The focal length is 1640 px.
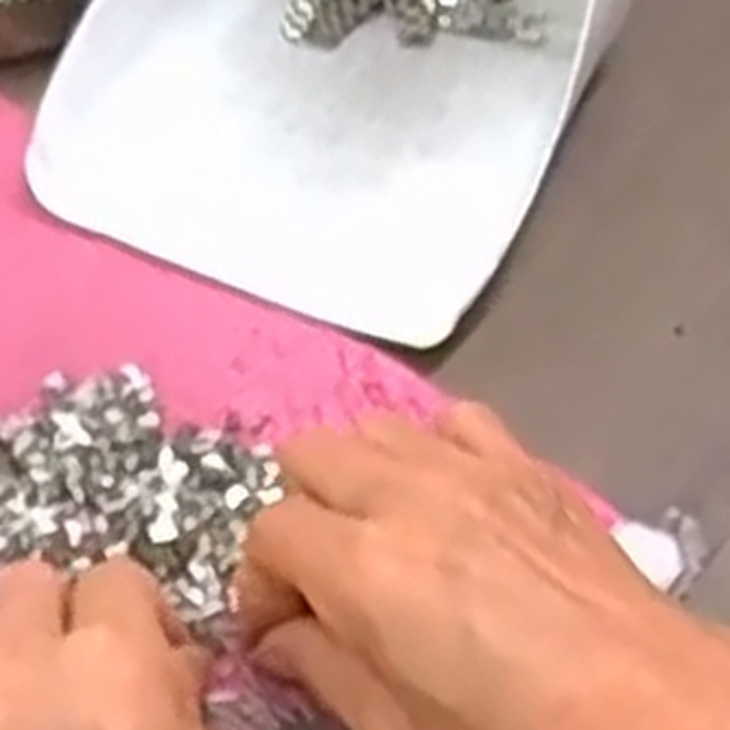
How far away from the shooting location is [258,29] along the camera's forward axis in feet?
1.831

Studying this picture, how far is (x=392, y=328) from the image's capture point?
479 millimetres

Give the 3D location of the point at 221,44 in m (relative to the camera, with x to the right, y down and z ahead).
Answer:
(-0.048, -0.108, 0.552)

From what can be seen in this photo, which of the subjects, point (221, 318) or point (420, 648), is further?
point (221, 318)

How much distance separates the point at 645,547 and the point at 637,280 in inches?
3.98

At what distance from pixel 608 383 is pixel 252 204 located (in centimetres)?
12.4

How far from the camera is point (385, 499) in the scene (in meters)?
0.370

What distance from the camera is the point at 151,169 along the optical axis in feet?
1.689

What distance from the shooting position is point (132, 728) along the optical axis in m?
0.332

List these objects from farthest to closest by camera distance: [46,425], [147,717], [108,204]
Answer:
[108,204] > [46,425] > [147,717]

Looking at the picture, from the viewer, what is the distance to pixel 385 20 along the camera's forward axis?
0.560 meters

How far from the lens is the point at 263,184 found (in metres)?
0.515

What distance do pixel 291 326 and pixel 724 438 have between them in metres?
0.131

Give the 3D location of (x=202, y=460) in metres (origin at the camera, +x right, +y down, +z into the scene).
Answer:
(-0.044, 0.026, 0.449)

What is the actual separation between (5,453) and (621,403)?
17.6 cm

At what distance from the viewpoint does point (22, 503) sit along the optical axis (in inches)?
17.53

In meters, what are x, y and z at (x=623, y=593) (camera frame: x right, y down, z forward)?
(0.057, 0.050, 0.361)

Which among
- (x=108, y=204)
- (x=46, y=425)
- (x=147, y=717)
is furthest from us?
(x=108, y=204)

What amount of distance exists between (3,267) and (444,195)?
5.36 inches

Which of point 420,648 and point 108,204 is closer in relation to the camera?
point 420,648

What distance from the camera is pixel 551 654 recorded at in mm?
343

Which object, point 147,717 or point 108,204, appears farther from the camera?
point 108,204

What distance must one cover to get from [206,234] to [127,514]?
100 millimetres
